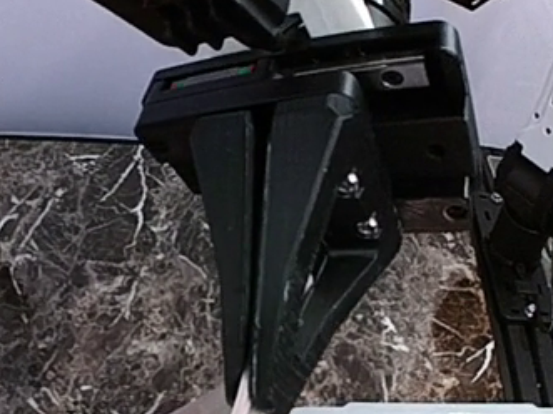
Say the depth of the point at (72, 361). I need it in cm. approx. 47.8 cm
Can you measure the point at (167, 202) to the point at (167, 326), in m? approx. 0.174 m
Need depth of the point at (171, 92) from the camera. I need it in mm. approx. 177 mm
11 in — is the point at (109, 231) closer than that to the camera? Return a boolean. false
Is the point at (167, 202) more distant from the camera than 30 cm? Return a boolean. true
